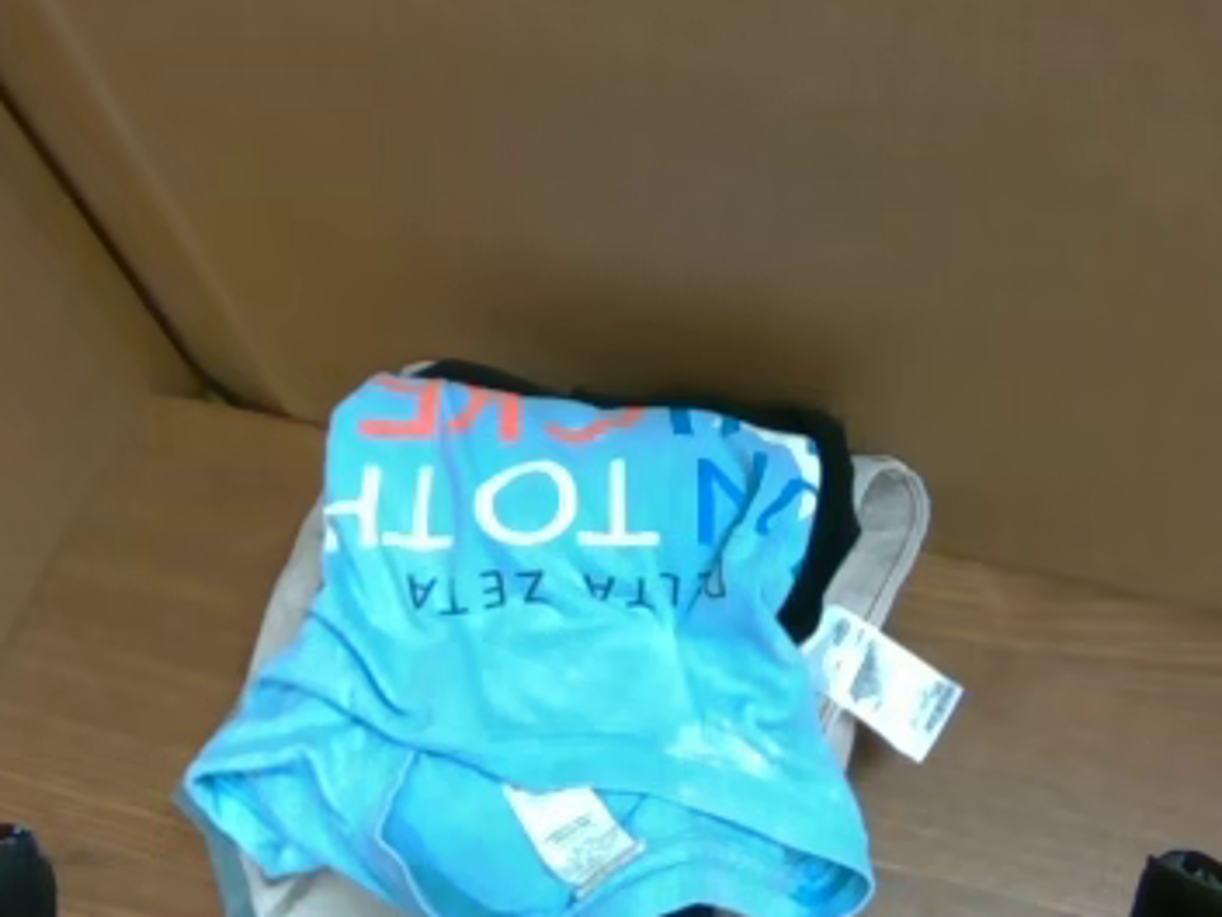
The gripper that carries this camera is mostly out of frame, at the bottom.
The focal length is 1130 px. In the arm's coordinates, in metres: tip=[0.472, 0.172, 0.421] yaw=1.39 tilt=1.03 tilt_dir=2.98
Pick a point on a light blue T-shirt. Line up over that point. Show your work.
Light blue T-shirt: pixel (543, 647)
Where the gripper would land: below the picture
Offset right in the picture ≈ -0.028 m
Offset up in the picture ≈ 0.153 m
Picture right, in the arm's axes = (cos(yaw), sin(yaw)) = (cos(1.39), sin(1.39)) = (0.180, 0.984)
Picture up, in the arm's axes = (-sin(yaw), cos(yaw)) = (-0.984, 0.180)
Move = offset right * picture right + offset up * picture up = -0.028 * (0.180, 0.984) + 0.153 * (-0.984, 0.180) = (-0.156, 0.000) m
Goal = tip + move = (0.472, 0.172) + (-0.156, 0.000) = (0.316, 0.172) m
Distance to move = sqrt((-0.156)^2 + 0.000^2) = 0.156 m
Already lined up (within 0.02 m)? 0.156 >= 0.02, so no
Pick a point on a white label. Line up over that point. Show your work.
White label: pixel (581, 842)
Where the gripper would land: below the picture
Offset right in the picture ≈ -0.013 m
Offset up in the picture ≈ 0.083 m
Picture right, in the arm's axes = (cos(yaw), sin(yaw)) = (cos(1.39), sin(1.39)) = (0.180, 0.984)
Picture up, in the arm's axes = (-sin(yaw), cos(yaw)) = (-0.984, 0.180)
Move = offset right * picture right + offset up * picture up = -0.013 * (0.180, 0.984) + 0.083 * (-0.984, 0.180) = (-0.084, 0.002) m
Goal = tip + move = (0.472, 0.172) + (-0.084, 0.002) = (0.388, 0.174) m
Distance to move = sqrt((-0.084)^2 + 0.002^2) = 0.084 m
Already lined up (within 0.02 m)? 0.084 >= 0.02, so no
